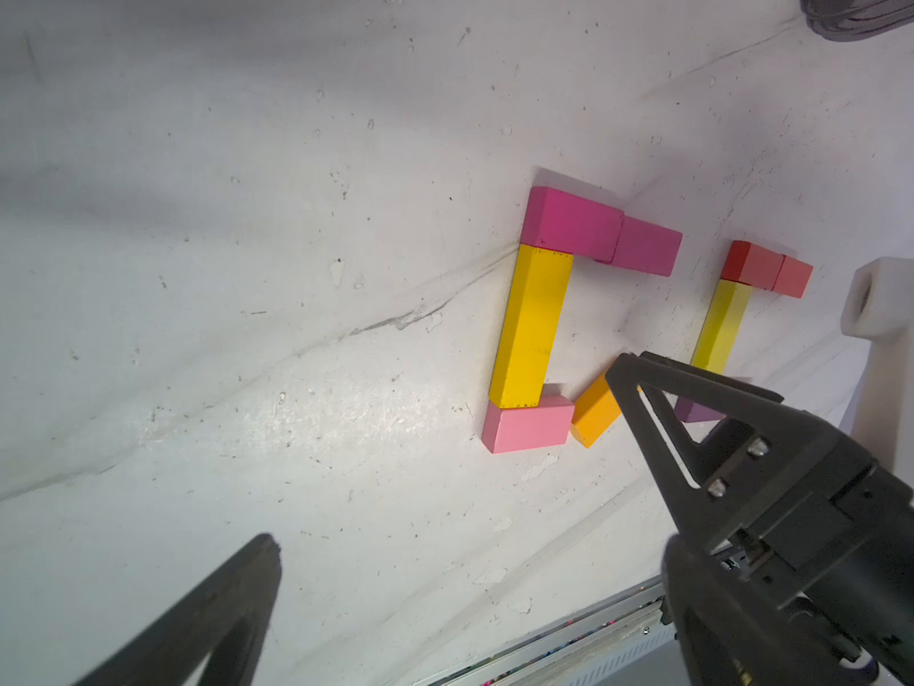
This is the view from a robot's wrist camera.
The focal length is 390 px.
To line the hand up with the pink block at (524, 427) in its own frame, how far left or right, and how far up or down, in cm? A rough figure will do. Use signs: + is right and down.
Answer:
[3, 7]
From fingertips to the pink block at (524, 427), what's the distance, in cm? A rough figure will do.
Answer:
15
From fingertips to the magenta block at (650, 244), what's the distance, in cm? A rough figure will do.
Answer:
21
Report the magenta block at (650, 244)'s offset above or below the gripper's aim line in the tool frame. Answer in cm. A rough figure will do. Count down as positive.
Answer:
-3
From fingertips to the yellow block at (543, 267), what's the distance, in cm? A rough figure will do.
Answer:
15
